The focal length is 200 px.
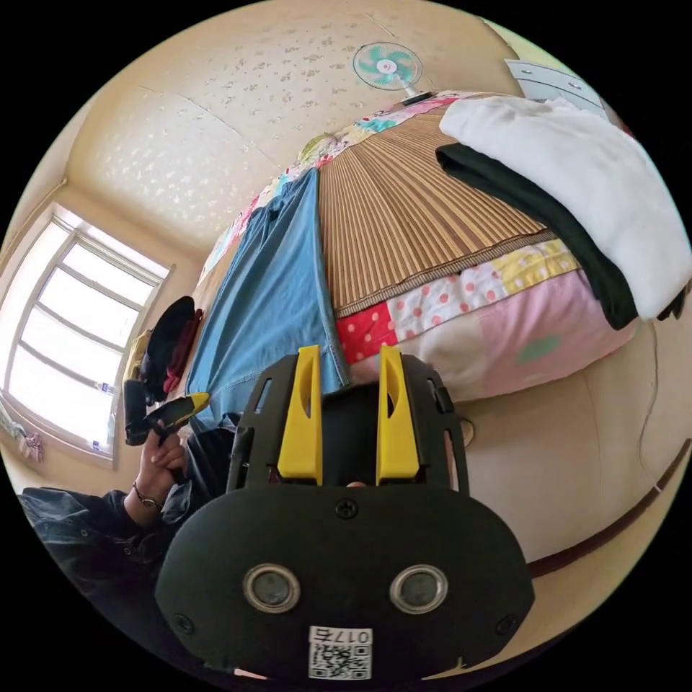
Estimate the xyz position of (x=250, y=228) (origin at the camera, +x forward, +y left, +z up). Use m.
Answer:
(0.761, 0.441, 0.567)

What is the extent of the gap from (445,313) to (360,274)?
0.397ft

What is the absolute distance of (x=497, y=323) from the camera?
6.22 inches

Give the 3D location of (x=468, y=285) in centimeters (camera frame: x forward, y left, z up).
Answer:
(16.9, -11.7, 6.6)

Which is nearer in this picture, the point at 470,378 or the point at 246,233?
the point at 470,378

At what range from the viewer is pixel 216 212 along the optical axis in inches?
53.35

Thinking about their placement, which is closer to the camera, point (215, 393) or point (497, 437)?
point (215, 393)

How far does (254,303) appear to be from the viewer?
1.350ft

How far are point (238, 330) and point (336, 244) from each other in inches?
11.43

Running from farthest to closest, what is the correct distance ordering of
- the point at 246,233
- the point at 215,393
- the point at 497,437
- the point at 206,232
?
1. the point at 206,232
2. the point at 246,233
3. the point at 497,437
4. the point at 215,393

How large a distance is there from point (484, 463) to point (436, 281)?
699mm

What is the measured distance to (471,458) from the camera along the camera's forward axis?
580 mm

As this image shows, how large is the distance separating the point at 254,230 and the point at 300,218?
1.386ft

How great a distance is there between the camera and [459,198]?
0.661 feet

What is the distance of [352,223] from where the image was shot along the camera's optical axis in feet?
1.02

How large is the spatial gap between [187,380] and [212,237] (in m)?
1.85

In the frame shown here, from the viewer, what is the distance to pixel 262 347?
1.050 ft

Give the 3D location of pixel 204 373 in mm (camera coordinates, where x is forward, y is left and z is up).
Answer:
(463, 382, -52)

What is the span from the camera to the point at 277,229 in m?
0.49

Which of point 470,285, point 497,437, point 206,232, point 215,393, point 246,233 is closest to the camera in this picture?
point 470,285

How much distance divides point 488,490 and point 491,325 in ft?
2.31

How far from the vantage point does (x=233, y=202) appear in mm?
1320
